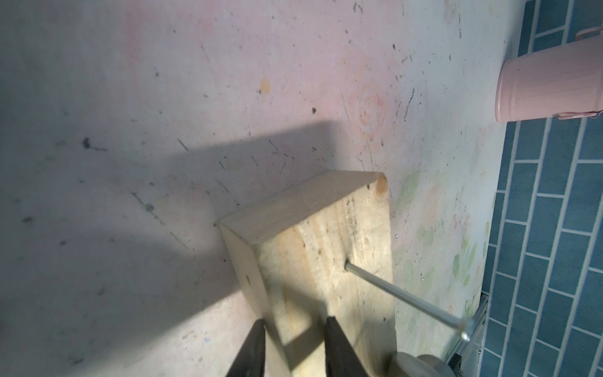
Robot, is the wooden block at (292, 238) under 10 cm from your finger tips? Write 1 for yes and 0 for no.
1
